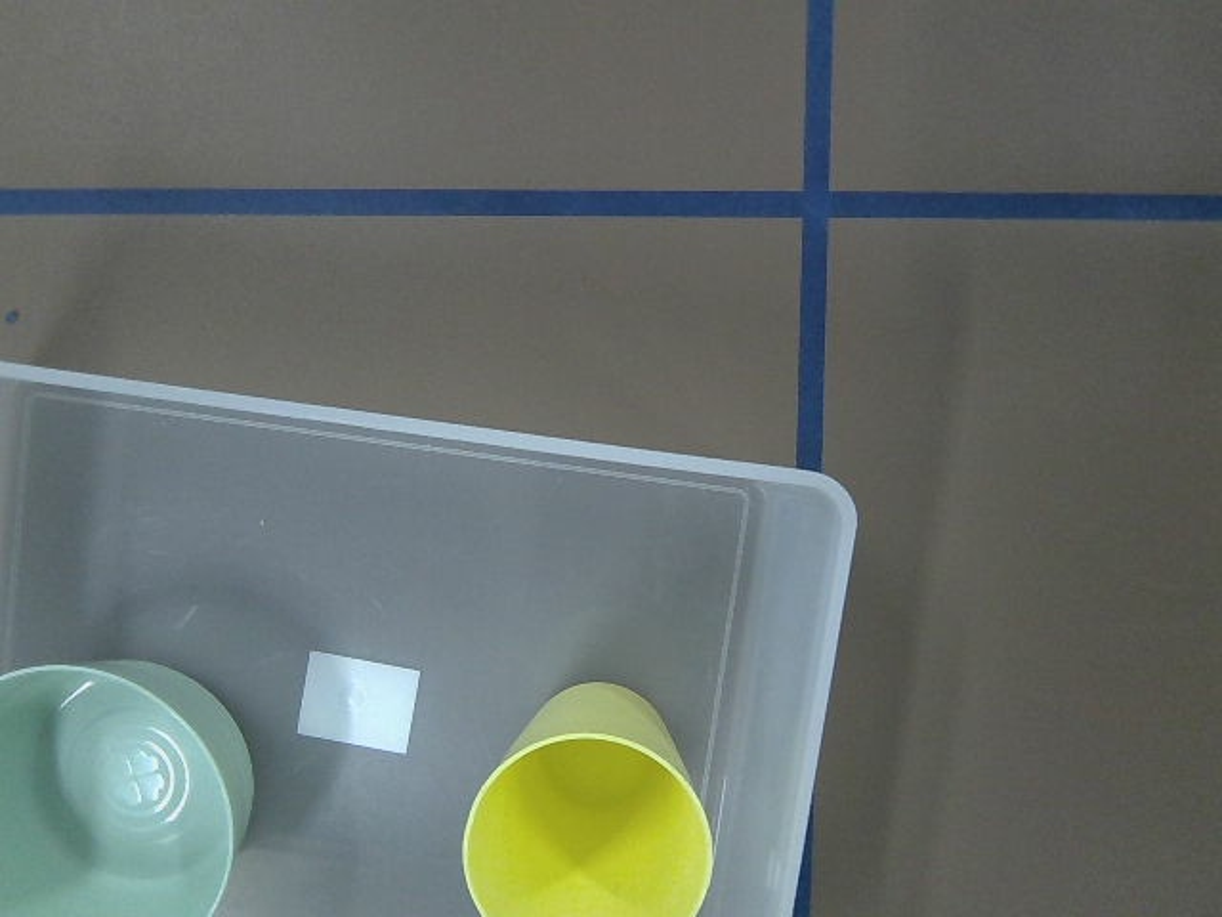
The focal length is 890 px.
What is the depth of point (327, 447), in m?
0.349
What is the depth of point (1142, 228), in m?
0.337
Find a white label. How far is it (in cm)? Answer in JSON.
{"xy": [358, 702], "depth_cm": 35.5}
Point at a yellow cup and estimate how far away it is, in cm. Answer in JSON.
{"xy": [587, 822], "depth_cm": 33.3}
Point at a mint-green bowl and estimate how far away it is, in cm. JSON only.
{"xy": [125, 763], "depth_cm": 35.8}
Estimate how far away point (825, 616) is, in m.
0.250
